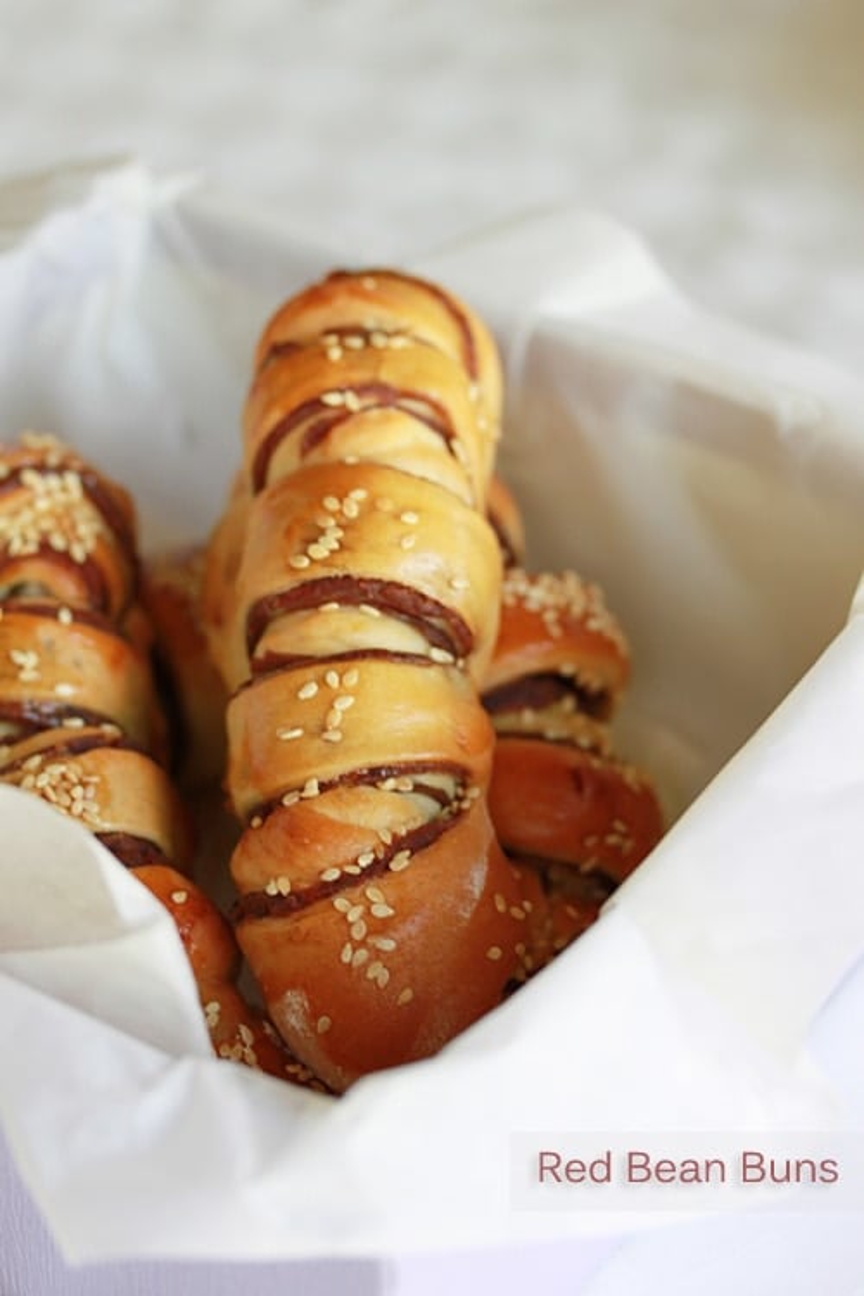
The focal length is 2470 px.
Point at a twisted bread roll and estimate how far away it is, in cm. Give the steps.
Pixel: (363, 673)
Endpoints: (363, 279), (370, 1067)
Size in the image = sqrt((370 - 363)**2 + (1067 - 279)**2) = 788 px
Actual size ~ 11.5 cm
Depth = focal length * actual size / size in the image = 2470 * 11.5 / 788 = 36.0 cm
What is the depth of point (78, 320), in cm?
46.9
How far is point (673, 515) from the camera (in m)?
0.43
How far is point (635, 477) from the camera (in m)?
0.43
